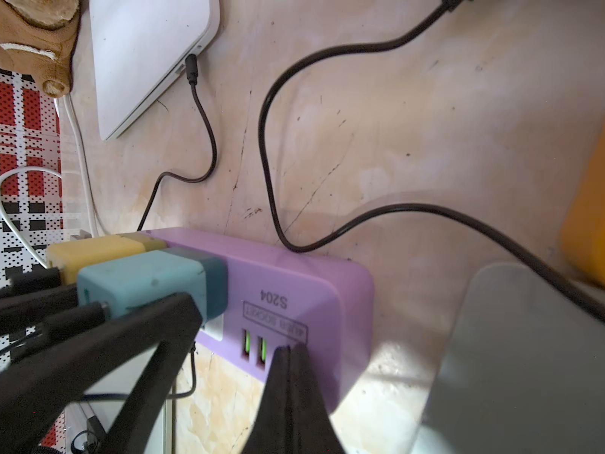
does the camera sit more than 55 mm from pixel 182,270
yes

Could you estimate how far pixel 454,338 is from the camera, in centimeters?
8.3 cm

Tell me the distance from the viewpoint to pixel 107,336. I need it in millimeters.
70 mm

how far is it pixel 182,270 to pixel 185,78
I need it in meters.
0.140 m

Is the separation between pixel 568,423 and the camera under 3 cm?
no

